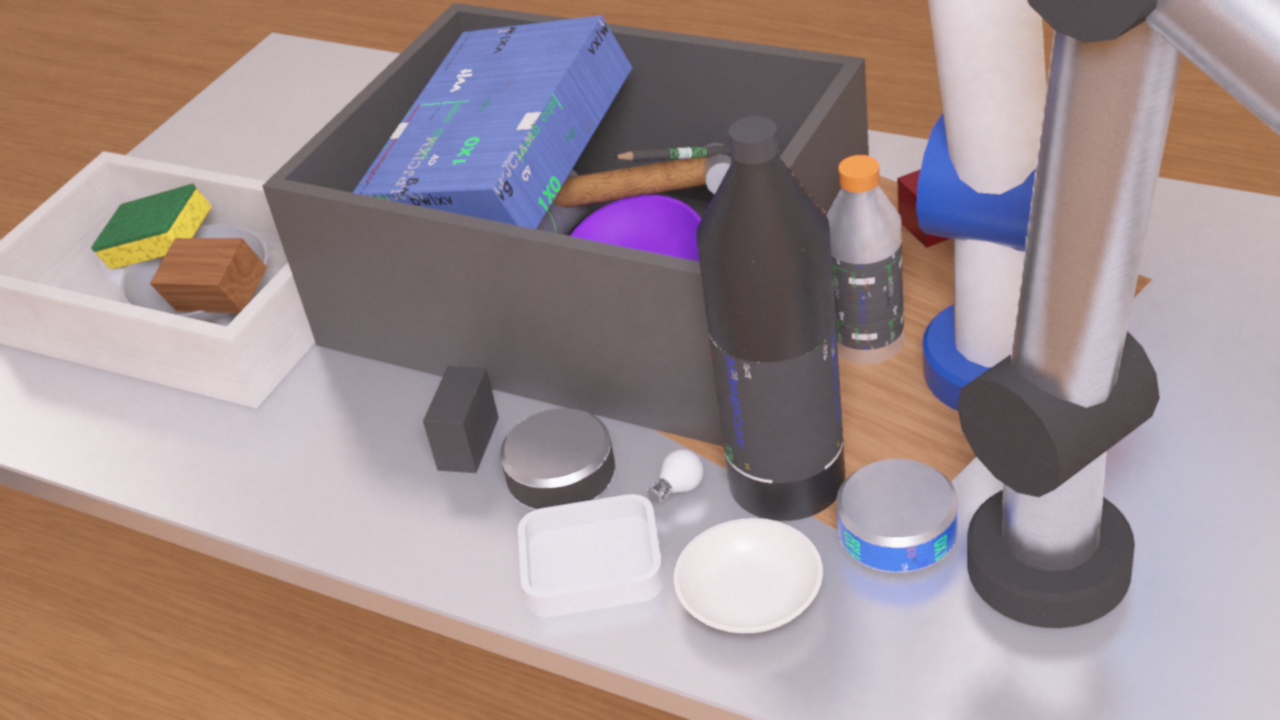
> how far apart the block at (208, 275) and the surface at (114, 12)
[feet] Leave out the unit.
8.5
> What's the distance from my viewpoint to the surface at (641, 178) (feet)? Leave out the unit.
4.4
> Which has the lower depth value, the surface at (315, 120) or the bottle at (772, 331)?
bottle at (772, 331)
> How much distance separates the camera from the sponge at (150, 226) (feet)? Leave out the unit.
4.7
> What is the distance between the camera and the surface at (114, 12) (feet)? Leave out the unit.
12.2
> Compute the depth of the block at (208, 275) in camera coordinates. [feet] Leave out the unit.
4.5
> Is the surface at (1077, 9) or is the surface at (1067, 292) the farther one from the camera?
surface at (1067, 292)
